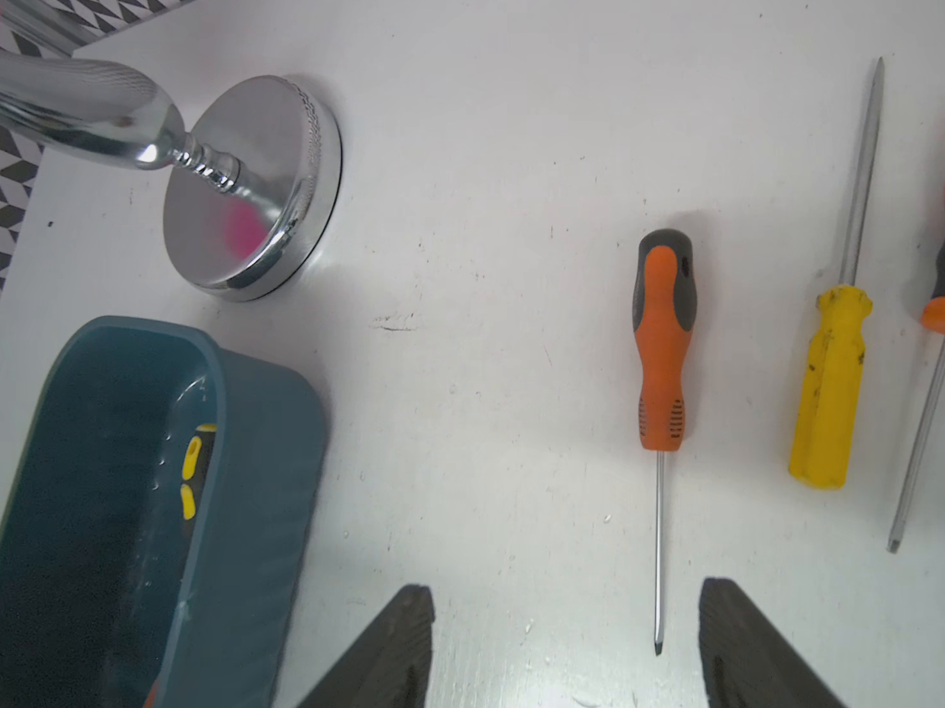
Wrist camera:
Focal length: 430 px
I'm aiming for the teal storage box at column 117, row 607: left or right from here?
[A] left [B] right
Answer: A
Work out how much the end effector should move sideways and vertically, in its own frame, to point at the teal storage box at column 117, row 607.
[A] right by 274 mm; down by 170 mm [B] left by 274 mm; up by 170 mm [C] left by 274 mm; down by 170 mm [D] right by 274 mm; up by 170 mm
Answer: C
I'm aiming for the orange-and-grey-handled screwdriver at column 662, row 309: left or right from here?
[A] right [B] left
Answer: A
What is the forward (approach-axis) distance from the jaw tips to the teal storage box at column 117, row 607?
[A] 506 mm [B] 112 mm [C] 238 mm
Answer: B
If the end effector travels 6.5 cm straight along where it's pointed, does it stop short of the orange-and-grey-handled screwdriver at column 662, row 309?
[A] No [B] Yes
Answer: B
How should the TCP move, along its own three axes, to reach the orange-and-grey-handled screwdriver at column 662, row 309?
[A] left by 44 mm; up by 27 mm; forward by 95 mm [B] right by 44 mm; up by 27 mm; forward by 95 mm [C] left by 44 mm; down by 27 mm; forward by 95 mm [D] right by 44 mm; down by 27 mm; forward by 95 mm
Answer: B
